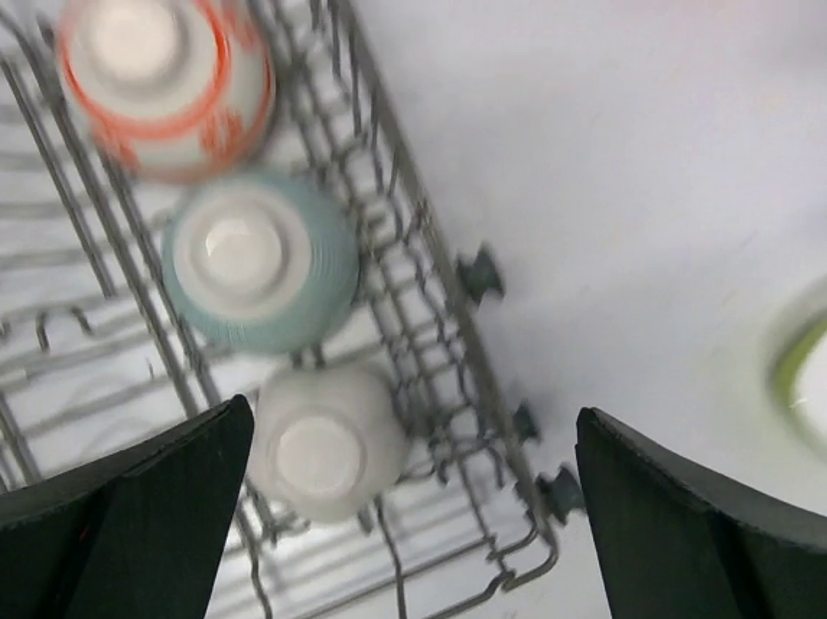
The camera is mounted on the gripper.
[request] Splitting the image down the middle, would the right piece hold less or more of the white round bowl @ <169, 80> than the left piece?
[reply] less
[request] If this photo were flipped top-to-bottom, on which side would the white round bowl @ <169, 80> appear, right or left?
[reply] left
